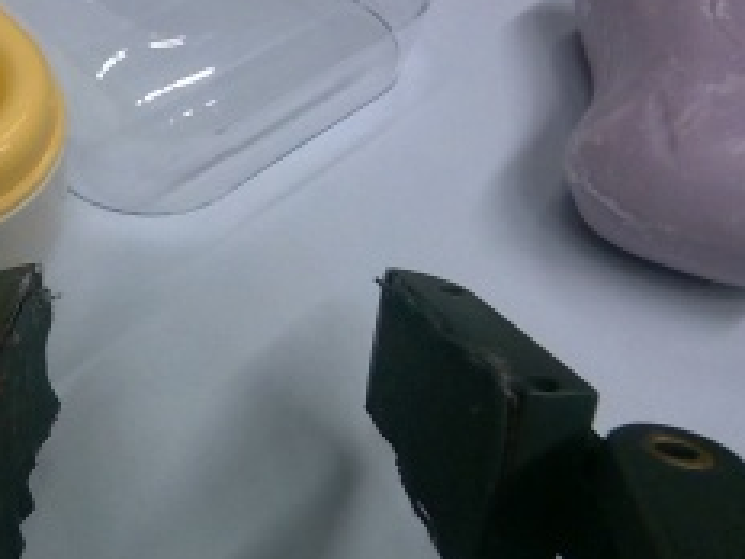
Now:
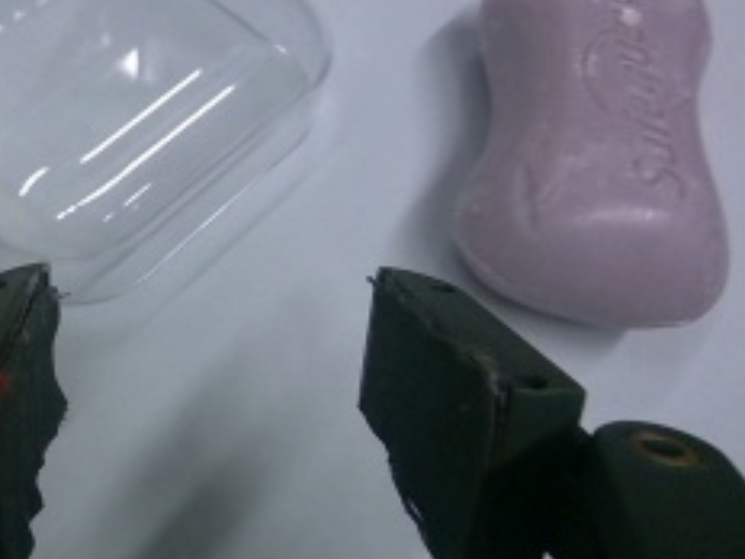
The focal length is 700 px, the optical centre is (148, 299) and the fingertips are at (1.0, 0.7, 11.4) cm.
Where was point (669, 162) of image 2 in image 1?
out of view
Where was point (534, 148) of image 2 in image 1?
[667, 78]
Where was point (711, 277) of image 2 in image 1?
out of view
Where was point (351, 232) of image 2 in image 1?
[442, 178]
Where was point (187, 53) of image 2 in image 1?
out of view
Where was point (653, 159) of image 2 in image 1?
out of view
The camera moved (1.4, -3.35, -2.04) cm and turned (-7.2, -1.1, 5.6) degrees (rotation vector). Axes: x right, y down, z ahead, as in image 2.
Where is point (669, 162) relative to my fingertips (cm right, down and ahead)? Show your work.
Same point in image 1: out of view, so can't triangulate
Estimated depth ≈ 13.0 cm
Right of the camera = (x − centre x) × depth ÷ focal length = (669 − 148) × 13.0 ÷ 700 = 9.7 cm
Down from the camera = (y − centre y) × depth ÷ focal length = (162 − 299) × 13.0 ÷ 700 = -2.5 cm
From the fingertips = (right, down, depth) − fingertips = (9.7, -2.5, 13.0) − (1.0, 0.7, 11.4) = (8.7, -3.2, 1.6) cm
Between the fingers? no
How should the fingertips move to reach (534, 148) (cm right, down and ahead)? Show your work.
Same point in image 1: (667, 78)
Lens distortion: small
Corrected for the turn = (667, 78) rotated by (7.2, 1.1, -5.6) degrees = (687, -83)
Disparity in y = -83 − 148 = -231 px
Pixels from centre = -83 − 299 = -382 px
Depth = (focal length × move down − pixels from centre × move ahead) ÷ disparity = (700 × (-3.35) − (-382) × (-2.04)) ÷ (-231) = (-2345 − 779.28) ÷ (-231) = -3124.28 ÷ (-231) = 13.5 cm
Right of the camera = (x − centre x) × depth ÷ focal length = (534 − 148) × 13.5 ÷ 700 = 7.4 cm
Down from the camera = (y − centre y) × depth ÷ focal length = (148 − 299) × 13.5 ÷ 700 = -2.9 cm
From the fingertips = (right, down, depth) − fingertips = (7.4, -2.9, 13.5) − (1.0, 0.7, 11.4) = (6.4, -3.6, 2.1) cm
Between the fingers? no
